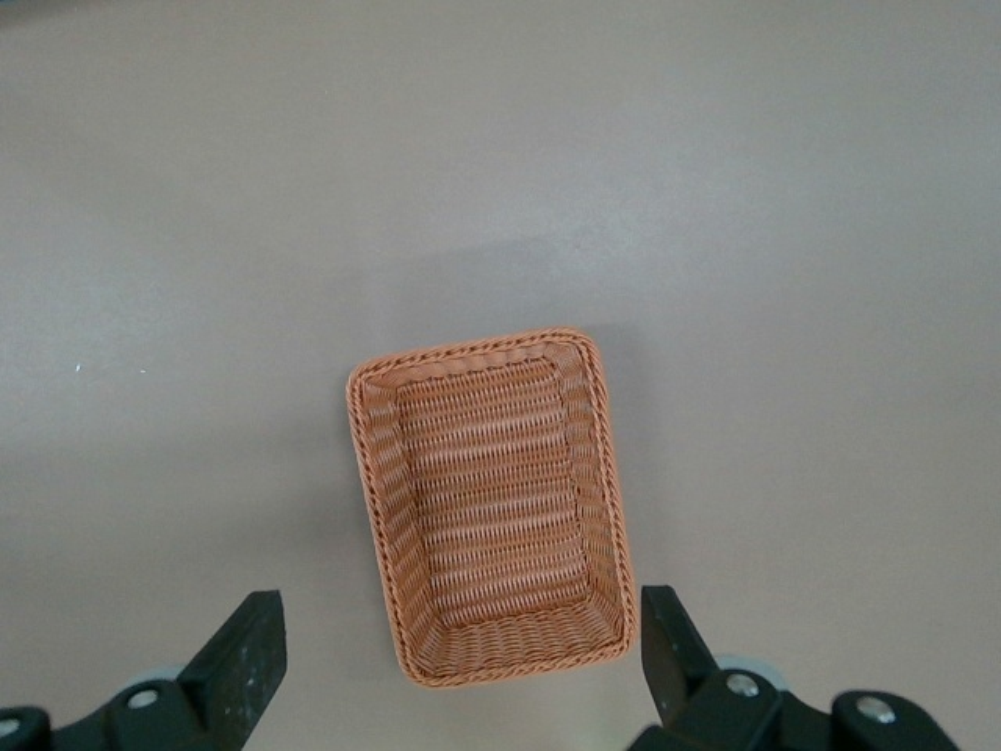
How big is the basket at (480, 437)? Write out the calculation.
True span ≈ 33.3 cm
Edges: (467, 343), (524, 675)
Span in pixels = sqrt((524 - 467)^2 + (675 - 343)^2) = 337 px
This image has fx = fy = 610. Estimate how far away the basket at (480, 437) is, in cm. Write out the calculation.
Depth = focal length * true span / span in pixels = 610 * 33.3 / 337 = 60.3 cm
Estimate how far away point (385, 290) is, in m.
0.63
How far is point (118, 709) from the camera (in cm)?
10.0
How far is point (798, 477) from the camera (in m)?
0.65
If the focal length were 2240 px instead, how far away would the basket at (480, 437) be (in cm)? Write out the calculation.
Depth = focal length * true span / span in pixels = 2240 * 33.3 / 337 = 221.3 cm
